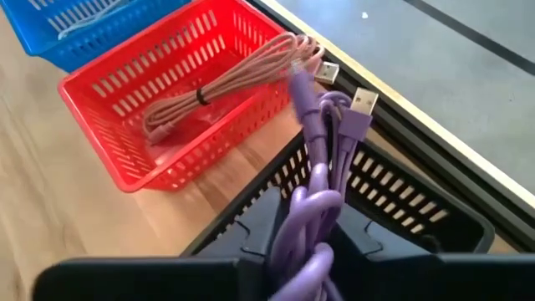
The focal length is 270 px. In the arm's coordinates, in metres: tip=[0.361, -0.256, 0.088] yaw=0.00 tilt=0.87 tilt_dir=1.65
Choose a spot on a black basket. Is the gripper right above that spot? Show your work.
Black basket: at (415, 209)
Where the gripper would land: (300, 241)
Error right in the picture ≈ 0.070 m
Error up in the picture ≈ 0.012 m
Picture right, in the arm's axes = (cos(yaw), sin(yaw)) = (cos(0.00), sin(0.00)) = (1.000, 0.000)
Picture up, in the arm's axes = (-sin(yaw), cos(yaw)) = (0.000, 1.000)
Move = error right × picture right + error up × picture up = 0.070 × (1.000, 0.000) + 0.012 × (0.000, 1.000) = (0.070, 0.012) m
Goal = tip + move = (0.361, -0.256) + (0.070, 0.012) = (0.431, -0.244) m
Length of the move = √(0.070² + 0.012²) = 0.071 m
Lined up (within 0.02 m)? 0.071 ≥ 0.02, so no
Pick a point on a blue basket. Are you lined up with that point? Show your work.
Blue basket: at (39, 17)
Where the gripper would land: (300, 241)
Error right in the picture ≈ -0.253 m
Error up in the picture ≈ 0.212 m
Picture right, in the arm's axes = (cos(yaw), sin(yaw)) = (cos(0.00), sin(0.00)) = (1.000, 0.000)
Picture up, in the arm's axes = (-sin(yaw), cos(yaw)) = (0.000, 1.000)
Move = error right × picture right + error up × picture up = -0.253 × (1.000, 0.000) + 0.212 × (0.000, 1.000) = (-0.253, 0.212) m
Goal = tip + move = (0.361, -0.256) + (-0.253, 0.212) = (0.108, -0.044) m
Length of the move = √((-0.253)² + 0.212²) = 0.330 m
Lined up (within 0.02 m)? 0.330 ≥ 0.02, so no
